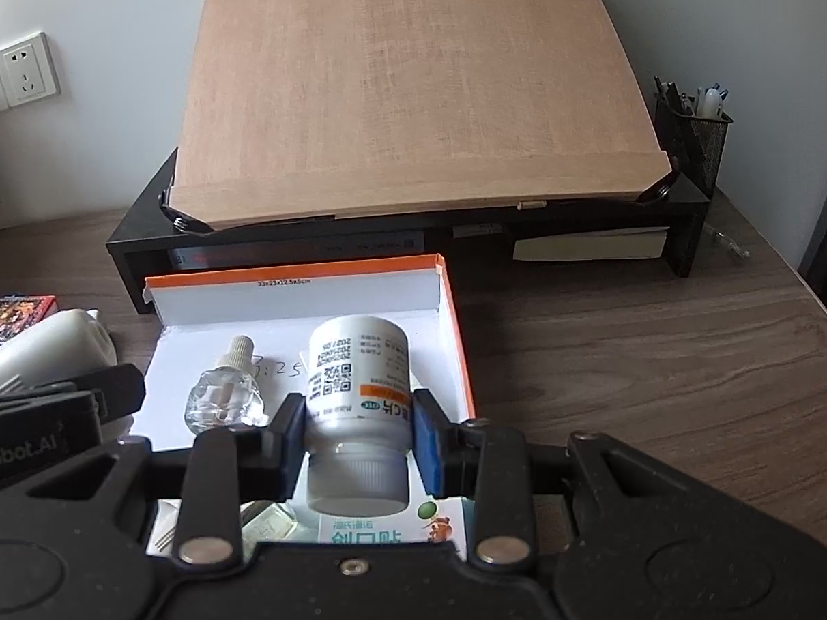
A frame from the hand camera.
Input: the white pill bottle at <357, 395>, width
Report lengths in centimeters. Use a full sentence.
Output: The breadth of the white pill bottle at <357, 395> is about 2.6 cm.
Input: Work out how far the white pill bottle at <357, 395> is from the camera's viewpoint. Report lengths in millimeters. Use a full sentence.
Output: The range from the camera to the white pill bottle at <357, 395> is 124 mm.
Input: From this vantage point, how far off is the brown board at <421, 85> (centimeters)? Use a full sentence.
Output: Relative to the camera, the brown board at <421, 85> sits at a depth of 37.7 cm.
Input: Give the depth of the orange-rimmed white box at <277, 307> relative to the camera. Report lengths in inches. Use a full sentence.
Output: The orange-rimmed white box at <277, 307> appears at a camera distance of 14.9 in.
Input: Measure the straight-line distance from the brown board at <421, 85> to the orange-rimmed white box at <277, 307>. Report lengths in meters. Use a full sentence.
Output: Taking depth into account, the brown board at <421, 85> and the orange-rimmed white box at <277, 307> are 0.205 m apart.
